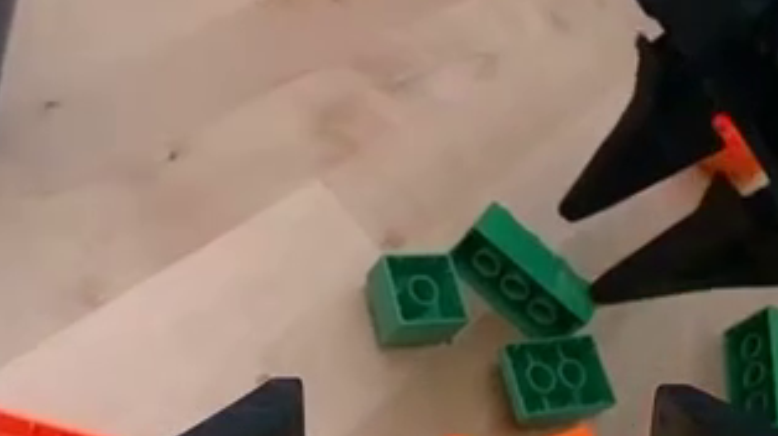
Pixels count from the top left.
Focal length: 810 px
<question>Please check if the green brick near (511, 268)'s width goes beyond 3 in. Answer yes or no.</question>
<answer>no</answer>
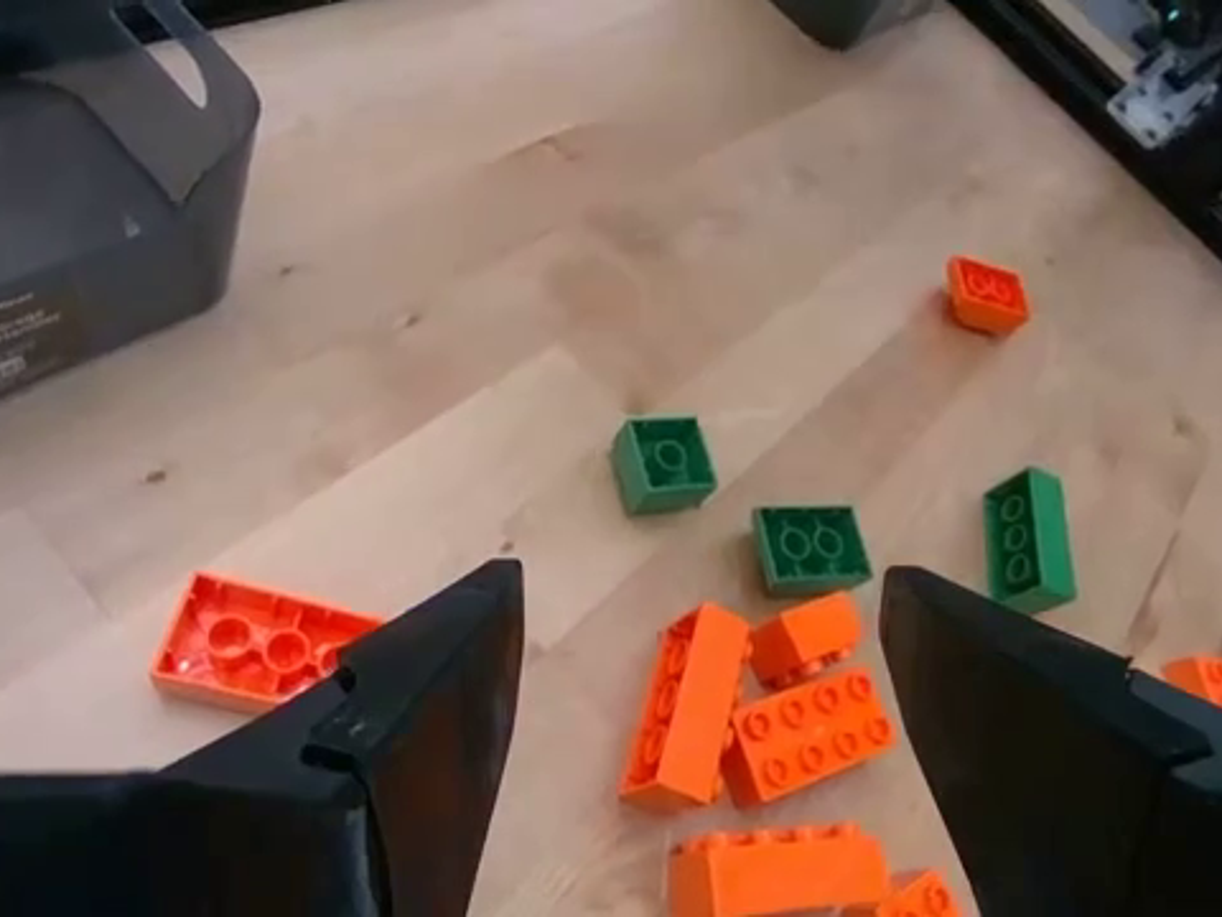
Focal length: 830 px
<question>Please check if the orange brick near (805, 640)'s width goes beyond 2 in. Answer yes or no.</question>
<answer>no</answer>
